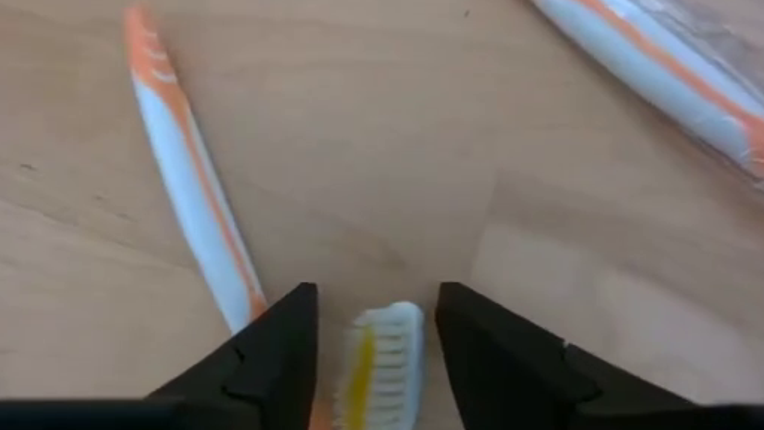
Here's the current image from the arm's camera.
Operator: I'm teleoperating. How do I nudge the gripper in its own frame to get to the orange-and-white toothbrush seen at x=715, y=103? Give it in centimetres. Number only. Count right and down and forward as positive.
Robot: [7, -4, 1]
